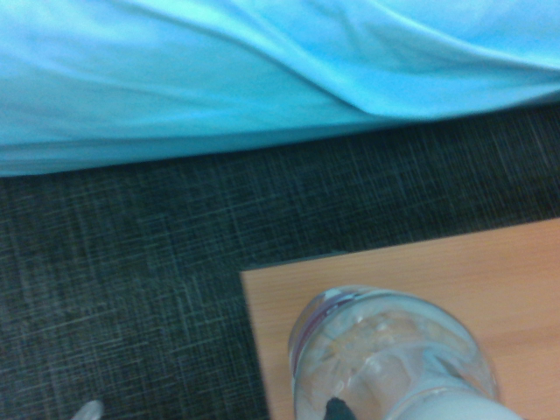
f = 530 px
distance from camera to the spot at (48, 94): 51.5 cm
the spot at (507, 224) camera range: 87.9 cm
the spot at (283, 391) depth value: 35.8 cm
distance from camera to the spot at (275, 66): 51.4 cm
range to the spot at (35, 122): 55.3 cm
